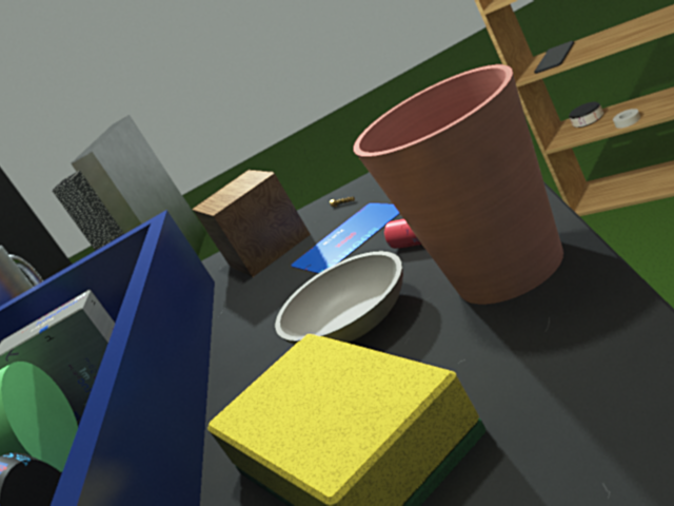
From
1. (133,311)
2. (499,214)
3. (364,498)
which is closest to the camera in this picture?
(364,498)

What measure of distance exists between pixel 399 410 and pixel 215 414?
17.2 centimetres

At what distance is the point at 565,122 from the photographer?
213.1cm

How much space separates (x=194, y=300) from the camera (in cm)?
53.3

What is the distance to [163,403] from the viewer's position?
37.8 centimetres

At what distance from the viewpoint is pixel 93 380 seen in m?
0.493

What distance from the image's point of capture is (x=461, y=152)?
13.08 inches

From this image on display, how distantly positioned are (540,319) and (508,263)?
33 millimetres

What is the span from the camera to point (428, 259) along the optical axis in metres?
0.459

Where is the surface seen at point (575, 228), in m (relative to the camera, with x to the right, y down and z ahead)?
(0.129, -0.013, 0.403)

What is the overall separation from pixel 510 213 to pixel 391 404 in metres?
0.117

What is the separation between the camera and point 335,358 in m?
0.343

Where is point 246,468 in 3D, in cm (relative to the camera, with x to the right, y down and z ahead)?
(-4.1, 9.9, 33.6)

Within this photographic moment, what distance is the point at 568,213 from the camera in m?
0.421

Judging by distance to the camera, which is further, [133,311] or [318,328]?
[318,328]

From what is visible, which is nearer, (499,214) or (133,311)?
(499,214)

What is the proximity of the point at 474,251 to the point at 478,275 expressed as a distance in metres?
0.016
